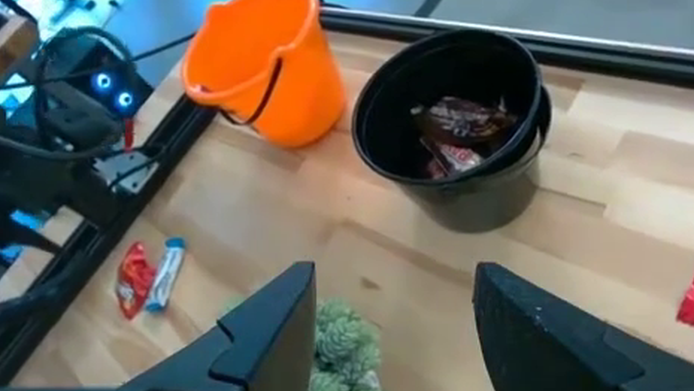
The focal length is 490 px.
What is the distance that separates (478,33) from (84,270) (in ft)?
1.828

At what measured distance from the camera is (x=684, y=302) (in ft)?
1.053

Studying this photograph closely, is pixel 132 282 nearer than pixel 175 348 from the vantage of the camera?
No

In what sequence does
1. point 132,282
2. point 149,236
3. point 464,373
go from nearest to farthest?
1. point 464,373
2. point 132,282
3. point 149,236

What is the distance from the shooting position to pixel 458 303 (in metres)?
0.396

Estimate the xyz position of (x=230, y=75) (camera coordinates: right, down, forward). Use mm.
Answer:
(-137, -141, 580)

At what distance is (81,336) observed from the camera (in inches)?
23.20

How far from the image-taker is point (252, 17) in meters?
0.562

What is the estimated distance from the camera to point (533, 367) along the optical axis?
76 mm

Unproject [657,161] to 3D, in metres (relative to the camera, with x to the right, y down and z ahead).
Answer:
(0.249, -0.027, 0.379)

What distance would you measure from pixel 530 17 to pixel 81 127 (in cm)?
156.3

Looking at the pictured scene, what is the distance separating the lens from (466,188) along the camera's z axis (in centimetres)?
33.3

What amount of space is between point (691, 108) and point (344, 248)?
12.77 inches

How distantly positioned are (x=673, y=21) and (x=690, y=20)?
4.0 centimetres

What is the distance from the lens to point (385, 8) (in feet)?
6.773

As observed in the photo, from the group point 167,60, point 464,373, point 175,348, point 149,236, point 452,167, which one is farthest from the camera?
point 167,60

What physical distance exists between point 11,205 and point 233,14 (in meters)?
0.300

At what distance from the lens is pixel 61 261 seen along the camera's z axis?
25.83 inches

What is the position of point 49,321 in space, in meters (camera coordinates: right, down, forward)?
(-0.377, 0.161, 0.620)

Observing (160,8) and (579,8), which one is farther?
(160,8)

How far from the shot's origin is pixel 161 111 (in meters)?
0.769

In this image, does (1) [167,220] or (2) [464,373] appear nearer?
(2) [464,373]

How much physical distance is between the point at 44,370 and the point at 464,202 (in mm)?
550
